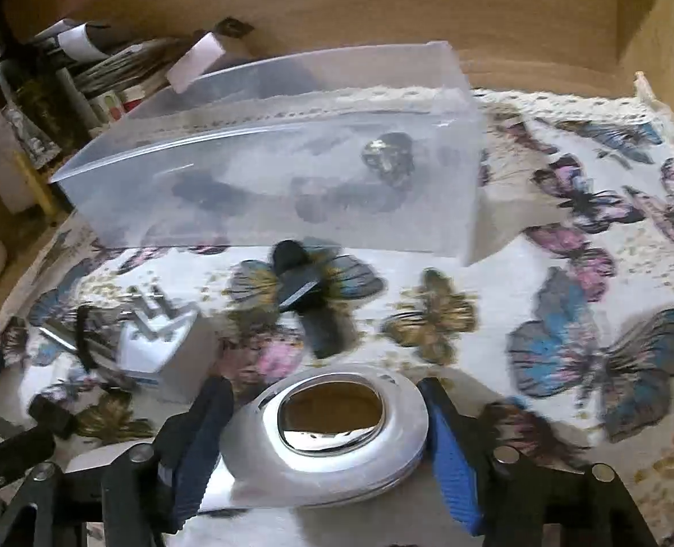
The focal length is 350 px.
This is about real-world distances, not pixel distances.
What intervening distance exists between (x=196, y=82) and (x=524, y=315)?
310 millimetres

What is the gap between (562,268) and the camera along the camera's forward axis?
15.0cm

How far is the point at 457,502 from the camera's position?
69 mm

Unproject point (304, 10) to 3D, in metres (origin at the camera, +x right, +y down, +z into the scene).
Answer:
(-0.031, -0.287, 0.306)

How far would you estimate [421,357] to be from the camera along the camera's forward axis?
0.133 metres

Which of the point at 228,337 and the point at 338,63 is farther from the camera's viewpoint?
the point at 338,63

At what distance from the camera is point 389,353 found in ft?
0.450

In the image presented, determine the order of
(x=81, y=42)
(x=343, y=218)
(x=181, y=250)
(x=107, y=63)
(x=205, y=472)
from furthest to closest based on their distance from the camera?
(x=107, y=63)
(x=81, y=42)
(x=181, y=250)
(x=343, y=218)
(x=205, y=472)

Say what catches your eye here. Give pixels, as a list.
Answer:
- clear bin [274,189]

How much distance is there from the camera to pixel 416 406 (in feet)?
0.330

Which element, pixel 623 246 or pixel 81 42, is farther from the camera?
pixel 81 42

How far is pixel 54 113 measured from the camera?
245 millimetres

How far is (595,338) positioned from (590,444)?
0.048m

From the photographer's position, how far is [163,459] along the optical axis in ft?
0.223

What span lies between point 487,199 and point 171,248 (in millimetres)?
197

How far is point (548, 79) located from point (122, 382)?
1.537 ft

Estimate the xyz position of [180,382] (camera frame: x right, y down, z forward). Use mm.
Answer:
(-61, 42, 124)

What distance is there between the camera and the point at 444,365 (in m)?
0.130
